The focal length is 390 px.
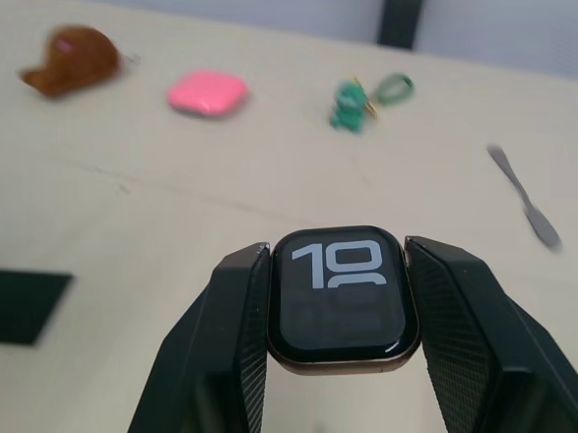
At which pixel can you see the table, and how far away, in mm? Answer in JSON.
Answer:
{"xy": [131, 203], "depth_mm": 332}

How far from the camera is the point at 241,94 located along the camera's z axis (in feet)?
1.491

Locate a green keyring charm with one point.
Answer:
(362, 98)

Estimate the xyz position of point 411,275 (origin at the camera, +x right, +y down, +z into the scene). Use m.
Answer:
(0.029, 0.014, 0.094)

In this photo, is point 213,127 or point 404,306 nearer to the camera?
point 404,306

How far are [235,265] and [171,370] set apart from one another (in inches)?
1.07

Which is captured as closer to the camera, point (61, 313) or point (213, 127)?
point (61, 313)

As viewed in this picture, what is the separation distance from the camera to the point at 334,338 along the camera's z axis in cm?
8.4

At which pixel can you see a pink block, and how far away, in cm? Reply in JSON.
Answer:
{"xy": [207, 92], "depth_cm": 43.0}

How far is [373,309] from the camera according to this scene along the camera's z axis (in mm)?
87

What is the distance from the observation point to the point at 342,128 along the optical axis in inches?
16.31

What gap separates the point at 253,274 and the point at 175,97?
0.396 m

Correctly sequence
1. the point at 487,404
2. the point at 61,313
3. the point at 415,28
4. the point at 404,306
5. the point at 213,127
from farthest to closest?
1. the point at 415,28
2. the point at 213,127
3. the point at 61,313
4. the point at 404,306
5. the point at 487,404

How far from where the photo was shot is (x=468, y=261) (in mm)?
77

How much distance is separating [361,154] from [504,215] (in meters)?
0.139

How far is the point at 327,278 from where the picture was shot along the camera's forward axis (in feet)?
0.307

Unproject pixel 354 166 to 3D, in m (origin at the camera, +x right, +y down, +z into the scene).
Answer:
(0.062, -0.047, 0.370)

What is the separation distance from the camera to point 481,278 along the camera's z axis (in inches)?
2.81

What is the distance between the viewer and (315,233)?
104 mm
